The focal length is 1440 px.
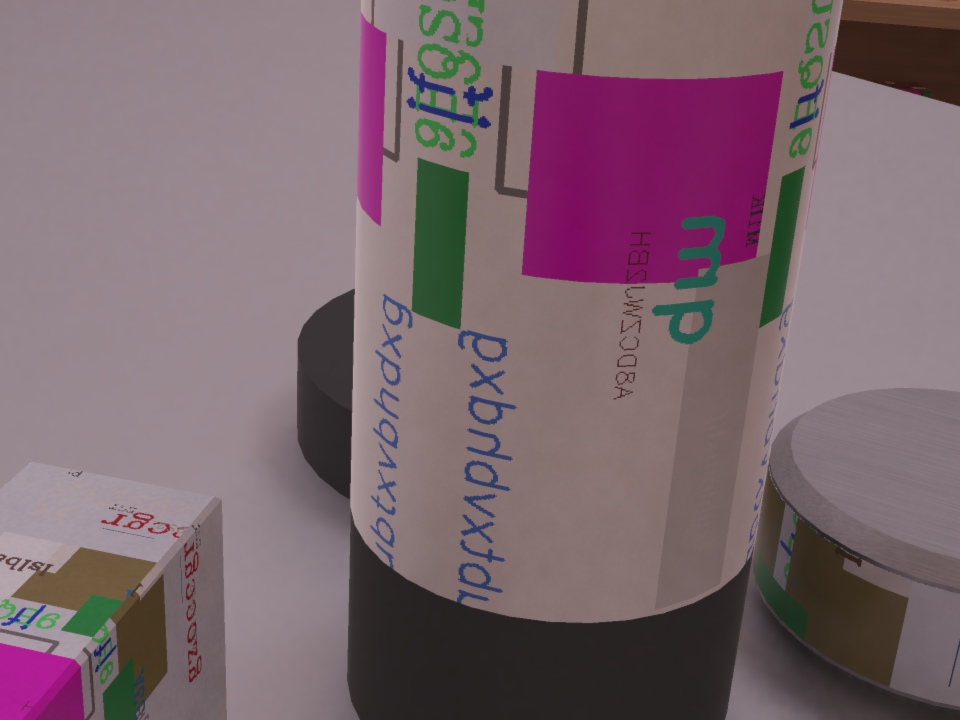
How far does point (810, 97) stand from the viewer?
21.7cm

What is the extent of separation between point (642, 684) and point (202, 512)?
8.7 cm

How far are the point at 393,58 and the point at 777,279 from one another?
6.9 cm

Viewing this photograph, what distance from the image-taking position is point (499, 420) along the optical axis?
0.735ft

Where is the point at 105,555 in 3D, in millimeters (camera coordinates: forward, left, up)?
(193, 50, -26)

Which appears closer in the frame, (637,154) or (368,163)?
(637,154)

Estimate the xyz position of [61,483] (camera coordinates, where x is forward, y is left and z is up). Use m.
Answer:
(0.209, 0.061, -0.018)

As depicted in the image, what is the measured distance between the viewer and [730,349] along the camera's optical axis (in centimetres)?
22.5

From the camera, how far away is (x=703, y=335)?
220 millimetres

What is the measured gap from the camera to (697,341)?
0.722 feet

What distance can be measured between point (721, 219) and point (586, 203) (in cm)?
2.1

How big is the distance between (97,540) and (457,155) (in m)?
0.07

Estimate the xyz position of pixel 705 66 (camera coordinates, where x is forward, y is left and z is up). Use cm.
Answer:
(20.0, -3.1, 4.1)

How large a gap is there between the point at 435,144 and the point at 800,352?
0.25m

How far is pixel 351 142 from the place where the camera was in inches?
24.04

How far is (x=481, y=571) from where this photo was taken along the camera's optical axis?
9.31 inches

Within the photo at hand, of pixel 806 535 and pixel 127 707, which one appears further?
pixel 806 535

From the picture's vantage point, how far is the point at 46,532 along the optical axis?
7.75 inches

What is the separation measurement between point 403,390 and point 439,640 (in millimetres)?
45

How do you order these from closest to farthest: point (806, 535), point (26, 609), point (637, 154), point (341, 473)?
point (26, 609)
point (637, 154)
point (806, 535)
point (341, 473)

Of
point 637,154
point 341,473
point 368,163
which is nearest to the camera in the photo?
point 637,154

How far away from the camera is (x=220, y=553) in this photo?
21.1 centimetres

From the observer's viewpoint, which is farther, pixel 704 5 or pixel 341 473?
pixel 341 473
